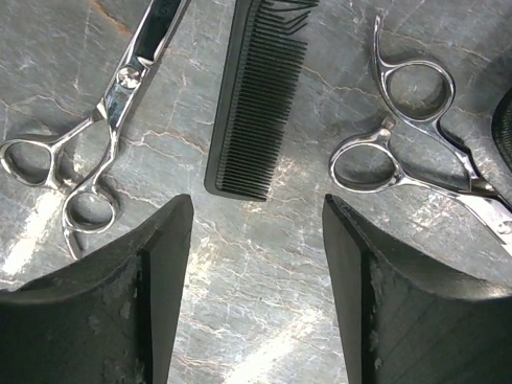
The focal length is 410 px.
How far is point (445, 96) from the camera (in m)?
0.149
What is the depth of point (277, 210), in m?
0.177
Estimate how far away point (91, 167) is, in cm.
17.7
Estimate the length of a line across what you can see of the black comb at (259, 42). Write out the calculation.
Physical span ≈ 2.7 cm
Opposite edges: (230, 37), (305, 51)
Apparent span = √((305 - 230)² + (51 - 37)²) = 76 px
